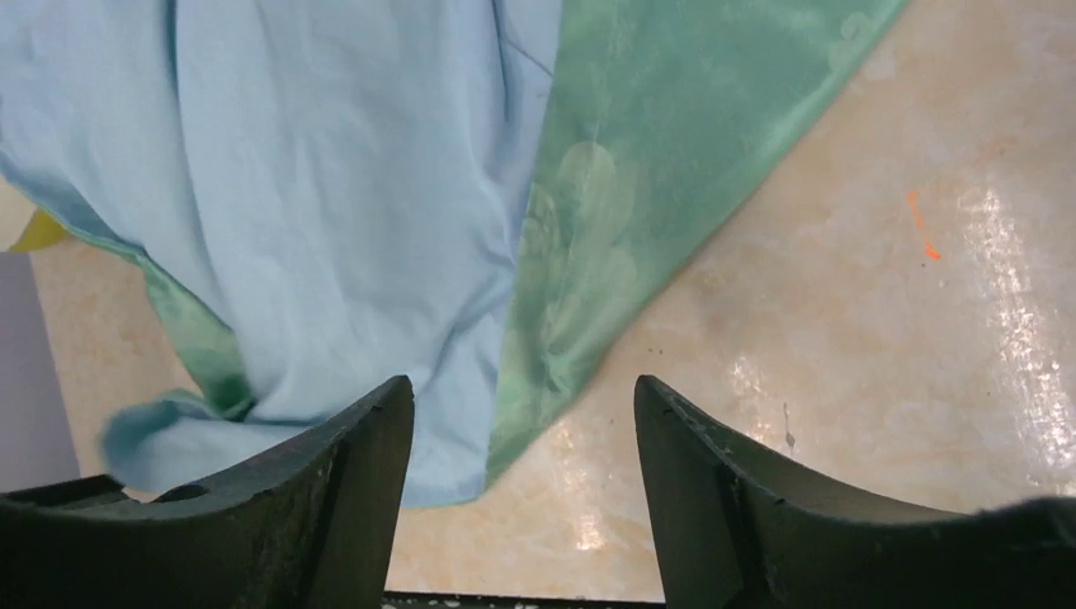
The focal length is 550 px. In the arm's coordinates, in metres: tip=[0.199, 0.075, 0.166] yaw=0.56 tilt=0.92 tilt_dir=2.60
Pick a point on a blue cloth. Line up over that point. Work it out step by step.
Blue cloth: pixel (282, 142)
Spot straight below the gripper: (683, 327)
Gap right in the picture ≈ -0.242 m
Gap up in the picture ≈ 0.108 m
Picture right, in the arm's axes = (cos(yaw), sin(yaw)) = (cos(0.56), sin(0.56)) = (0.847, 0.531)
Picture up, in the arm's axes = (-sin(yaw), cos(yaw)) = (-0.531, 0.847)
Move = gap right · picture right + gap up · picture up = -0.242 · (0.847, 0.531) + 0.108 · (-0.531, 0.847) = (-0.262, -0.037) m
Target = tip + move = (0.199, 0.075) + (-0.262, -0.037) = (-0.063, 0.038) m
Distance to move = √((-0.262)² + (-0.037)²) = 0.265 m
Already lined up (within 0.02 m)? 0.265 ≥ 0.02, so no
